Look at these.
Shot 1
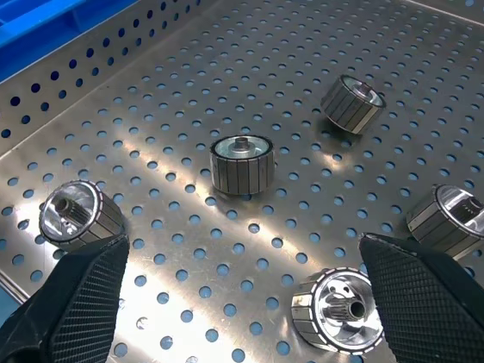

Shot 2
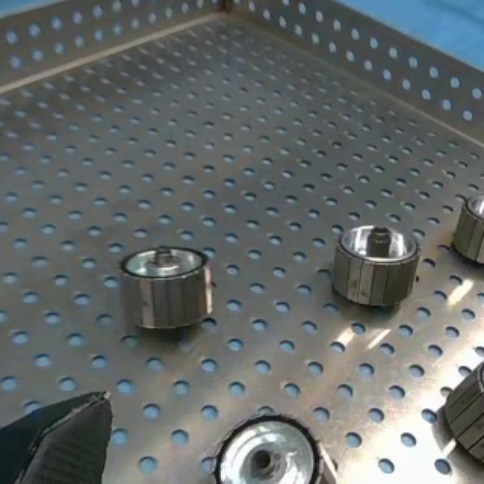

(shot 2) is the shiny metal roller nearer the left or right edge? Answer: left
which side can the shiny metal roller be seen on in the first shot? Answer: right
